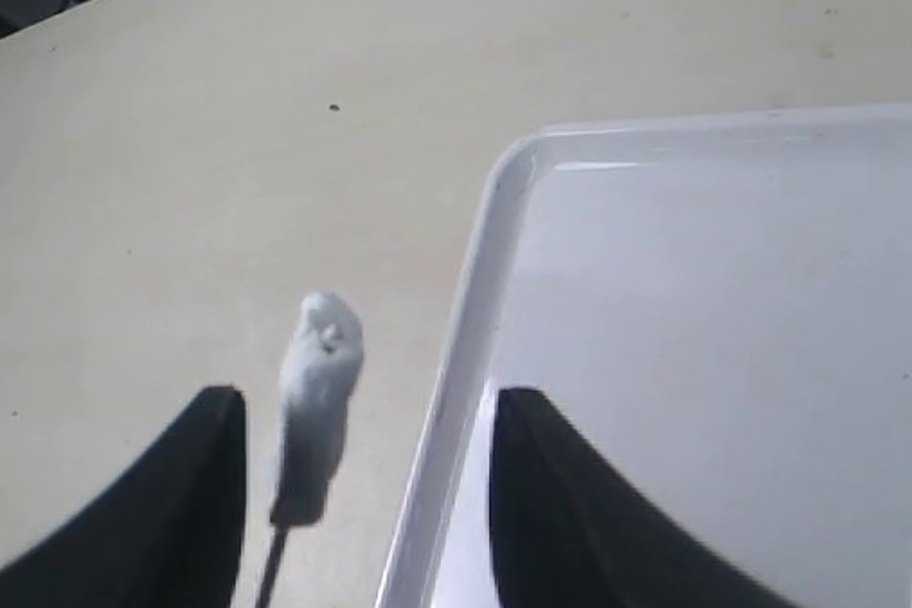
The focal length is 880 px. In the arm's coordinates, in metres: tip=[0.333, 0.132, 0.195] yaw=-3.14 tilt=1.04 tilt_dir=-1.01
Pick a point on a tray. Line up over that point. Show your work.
Tray: at (724, 288)
Where the gripper would land: (839, 570)
Offset right in the image ≈ -0.020 m
Offset up in the image ≈ 0.096 m
Image right, in the arm's axes = (cos(yaw), sin(yaw)) = (cos(-3.14), sin(-3.14)) = (-1.000, -0.002)
Image up, in the arm's axes = (-sin(yaw), cos(yaw)) = (0.002, -1.000)
Move = offset right × image right + offset up × image up = -0.020 × (-1.000, -0.002) + 0.096 × (0.002, -1.000) = (0.020, -0.096) m
Target = tip + move = (0.333, 0.132) + (0.020, -0.096) = (0.353, 0.036) m
Length of the move = √(0.020² + (-0.096)²) = 0.098 m
Lined up to begin with (within 0.02 m)? 0.098 ≥ 0.02, so no
